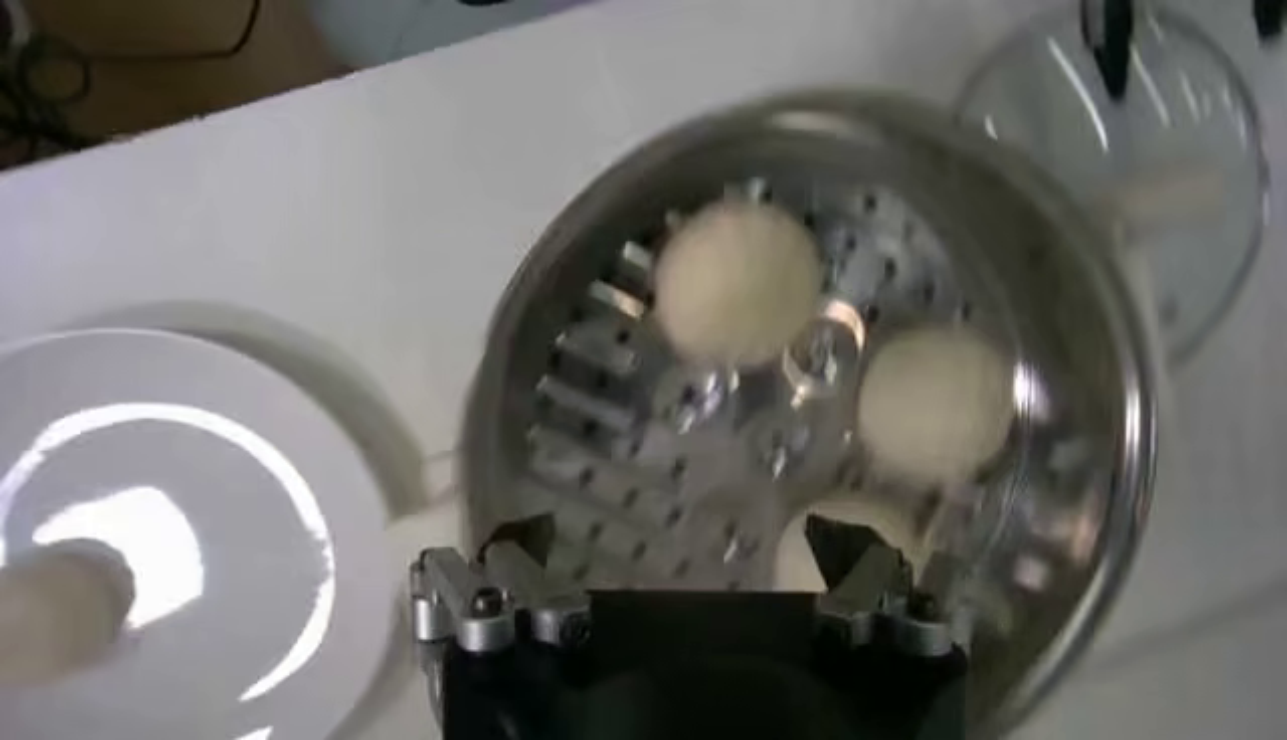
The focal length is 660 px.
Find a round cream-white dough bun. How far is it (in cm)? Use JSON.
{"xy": [739, 268], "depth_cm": 27.4}
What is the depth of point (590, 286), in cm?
30.9
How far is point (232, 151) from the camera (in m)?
0.41
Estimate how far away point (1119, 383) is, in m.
0.29
